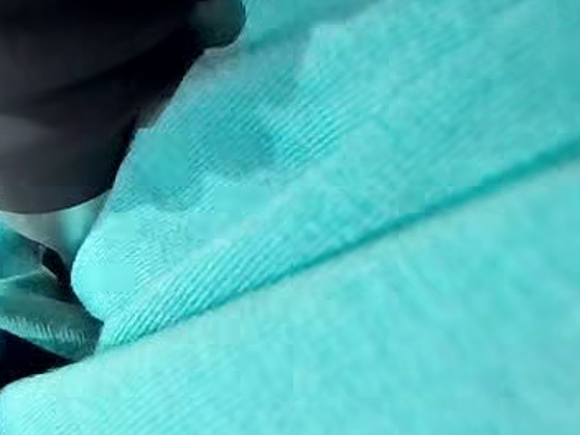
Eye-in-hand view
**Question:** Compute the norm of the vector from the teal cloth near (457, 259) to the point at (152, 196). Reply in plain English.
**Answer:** Roughly 4.4 centimeters.

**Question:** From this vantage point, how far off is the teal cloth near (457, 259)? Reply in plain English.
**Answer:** The teal cloth near (457, 259) sits about 5.4 centimeters away.

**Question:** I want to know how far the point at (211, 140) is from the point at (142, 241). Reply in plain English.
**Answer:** Somewhere around 1.7 centimeters.

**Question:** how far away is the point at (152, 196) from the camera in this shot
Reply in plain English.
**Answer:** 7.3 centimeters, roughly.

